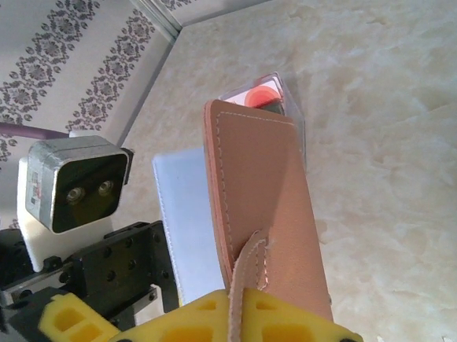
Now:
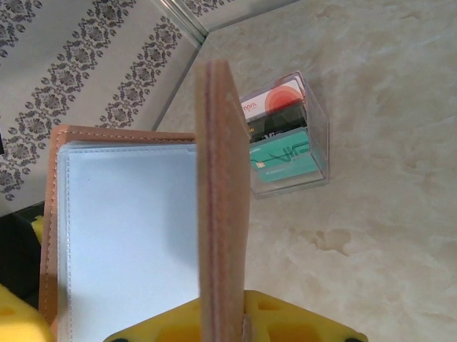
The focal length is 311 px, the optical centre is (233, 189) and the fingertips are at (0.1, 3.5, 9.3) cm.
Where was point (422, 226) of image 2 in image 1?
[389, 215]
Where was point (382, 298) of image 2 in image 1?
[356, 280]
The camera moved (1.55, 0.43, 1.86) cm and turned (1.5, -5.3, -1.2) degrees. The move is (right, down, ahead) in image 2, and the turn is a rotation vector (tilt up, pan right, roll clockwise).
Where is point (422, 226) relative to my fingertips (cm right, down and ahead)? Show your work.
Same point in image 1: (389, 215)
Lens distortion: small
With the camera's turn undone = (389, 215) rotated by (-1.5, 5.3, 1.2) degrees = (427, 229)
Shift in x = 427 - 422 = 5 px, too small to triangulate
Depth by eye ~ 27.9 cm
Right of the camera ~ 17.3 cm
Down from the camera ~ 3.4 cm
Offset = (right, down, depth) - fingertips = (17.3, 3.4, 27.9) - (0.1, 3.5, 9.3) = (17.2, -0.1, 18.6) cm
Would the fingertips close on that exact spot? no
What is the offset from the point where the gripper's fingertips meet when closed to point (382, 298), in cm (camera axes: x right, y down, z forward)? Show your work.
Same point in image 1: (356, 280)
Lens distortion: small
With the camera's turn undone = (356, 280) rotated by (-1.5, 5.3, 1.2) degrees = (390, 296)
Shift in x = 390 - 382 = 8 px, too small to triangulate
Depth by eye ~ 27.4 cm
Right of the camera ~ 13.4 cm
Down from the camera ~ 9.7 cm
Offset = (right, down, depth) - fingertips = (13.4, 9.7, 27.4) - (0.1, 3.5, 9.3) = (13.3, 6.2, 18.1) cm
Would the fingertips close on that exact spot? no
